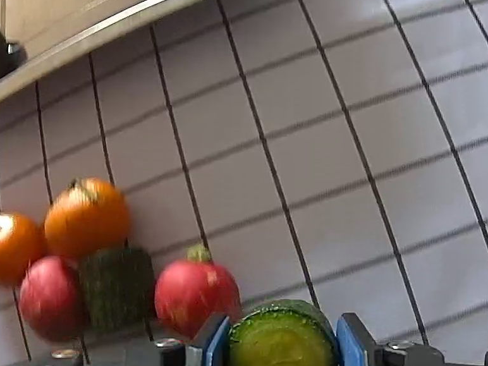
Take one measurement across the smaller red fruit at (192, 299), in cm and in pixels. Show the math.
True size ≈ 3.5 cm
Edge pixels: (163, 322), (229, 272)
Apparent size = √((229 - 163)² + (322 - 272)²) = 83 px
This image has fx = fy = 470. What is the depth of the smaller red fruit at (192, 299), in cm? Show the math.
Depth = focal length × true size / apparent size = 470 × 3.5 / 83 = 19.8 cm
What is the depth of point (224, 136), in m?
0.228
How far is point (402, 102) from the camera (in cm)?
21.5
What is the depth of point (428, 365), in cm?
8.6
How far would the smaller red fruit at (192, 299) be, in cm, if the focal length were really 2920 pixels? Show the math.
Depth = focal length × true size / apparent size = 2920 × 3.5 / 83 = 123.1 cm
